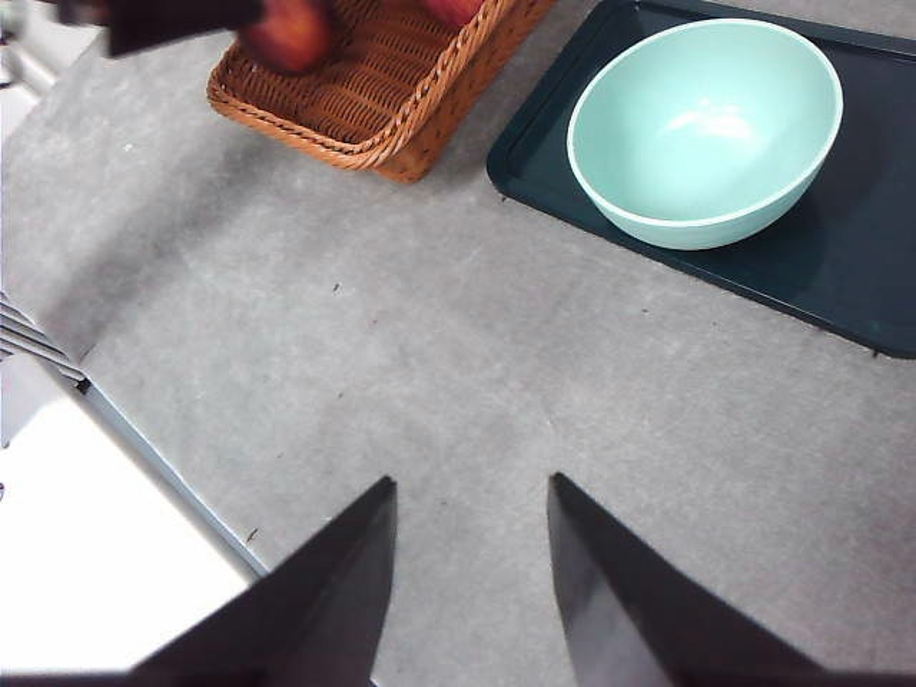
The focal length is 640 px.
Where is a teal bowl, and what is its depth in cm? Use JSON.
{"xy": [704, 129], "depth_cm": 35.5}
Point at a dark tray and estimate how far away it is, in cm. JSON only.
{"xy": [859, 274], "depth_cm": 30.0}
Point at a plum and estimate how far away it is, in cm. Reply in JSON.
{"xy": [289, 32], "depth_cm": 40.4}
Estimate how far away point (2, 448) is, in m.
0.471
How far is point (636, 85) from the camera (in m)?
0.343
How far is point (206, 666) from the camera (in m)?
0.067
